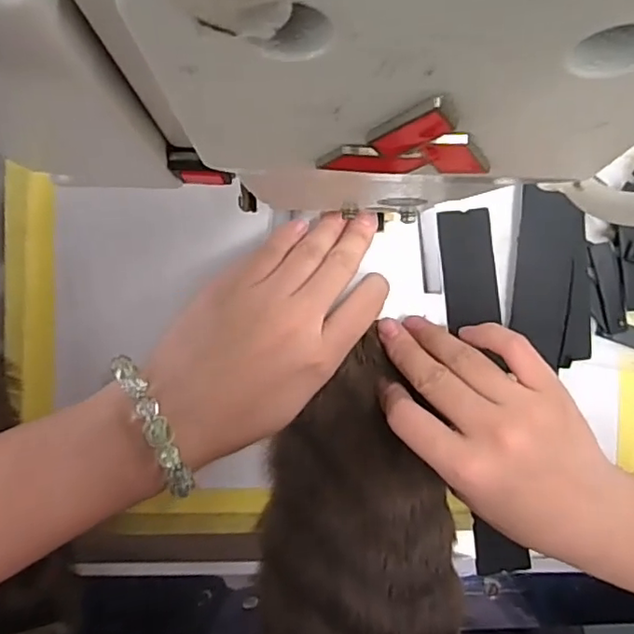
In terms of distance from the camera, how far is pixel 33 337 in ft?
1.04

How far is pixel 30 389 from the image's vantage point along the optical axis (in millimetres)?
318

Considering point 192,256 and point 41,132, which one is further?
point 192,256

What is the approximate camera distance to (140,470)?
0.25 meters

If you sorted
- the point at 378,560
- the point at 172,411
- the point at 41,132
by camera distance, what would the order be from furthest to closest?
1. the point at 378,560
2. the point at 172,411
3. the point at 41,132

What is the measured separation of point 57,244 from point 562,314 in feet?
0.90

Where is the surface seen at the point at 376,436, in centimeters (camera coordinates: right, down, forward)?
(3.0, 6.1, 30.2)

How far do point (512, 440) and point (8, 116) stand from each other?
0.728ft

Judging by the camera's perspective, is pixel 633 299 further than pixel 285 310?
Yes

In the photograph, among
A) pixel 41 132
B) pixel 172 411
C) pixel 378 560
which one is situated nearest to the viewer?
pixel 41 132

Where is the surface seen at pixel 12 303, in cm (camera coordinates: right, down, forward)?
(-15.8, -0.7, 31.7)

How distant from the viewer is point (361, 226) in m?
0.31

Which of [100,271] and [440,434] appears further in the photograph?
[100,271]

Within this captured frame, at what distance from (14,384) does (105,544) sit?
3.78 inches

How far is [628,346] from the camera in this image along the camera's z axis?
33.1 centimetres

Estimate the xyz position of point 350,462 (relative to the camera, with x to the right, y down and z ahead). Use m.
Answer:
(0.017, 0.075, 0.303)

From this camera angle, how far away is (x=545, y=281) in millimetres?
322

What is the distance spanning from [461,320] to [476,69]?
242mm

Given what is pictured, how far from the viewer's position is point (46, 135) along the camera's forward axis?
161 mm

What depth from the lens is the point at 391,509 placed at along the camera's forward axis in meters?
0.30

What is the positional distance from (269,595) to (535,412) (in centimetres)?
17.0

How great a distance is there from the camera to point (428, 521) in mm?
297

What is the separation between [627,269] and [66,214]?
307 mm
